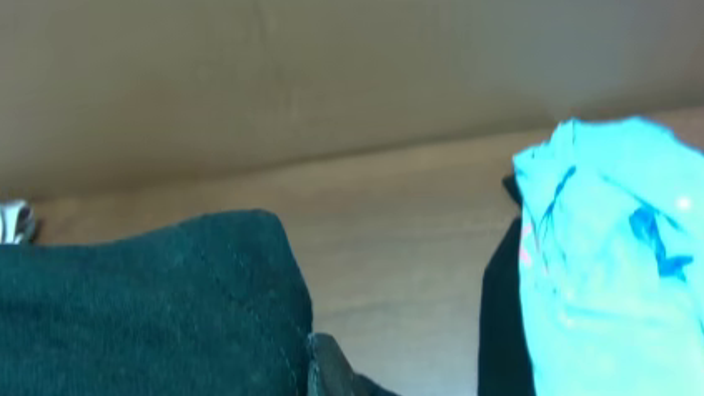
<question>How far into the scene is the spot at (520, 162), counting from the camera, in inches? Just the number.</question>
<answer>29.4</answer>
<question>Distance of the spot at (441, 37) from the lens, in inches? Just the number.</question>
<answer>26.7</answer>
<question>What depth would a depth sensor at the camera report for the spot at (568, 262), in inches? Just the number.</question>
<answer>25.9</answer>
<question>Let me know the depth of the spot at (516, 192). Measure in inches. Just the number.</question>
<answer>29.3</answer>
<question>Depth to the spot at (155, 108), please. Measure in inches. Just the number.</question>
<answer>29.0</answer>
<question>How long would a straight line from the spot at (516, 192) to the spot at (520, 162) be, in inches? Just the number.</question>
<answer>1.6</answer>
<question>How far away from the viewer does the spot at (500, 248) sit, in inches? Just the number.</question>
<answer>27.4</answer>
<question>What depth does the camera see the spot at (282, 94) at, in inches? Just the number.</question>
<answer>28.9</answer>
